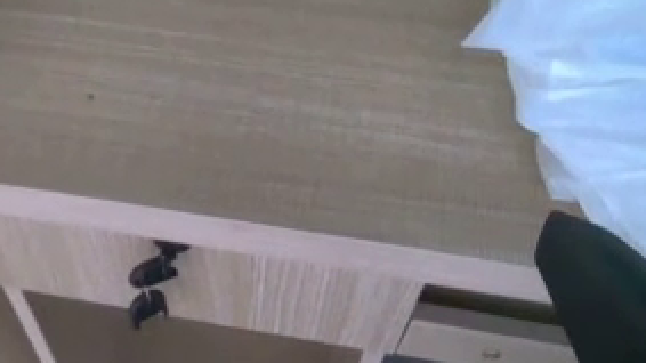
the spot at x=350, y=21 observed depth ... 0.492 meters
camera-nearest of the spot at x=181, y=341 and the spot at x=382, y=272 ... the spot at x=382, y=272
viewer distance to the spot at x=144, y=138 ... 0.415 meters
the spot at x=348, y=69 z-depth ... 0.466 meters
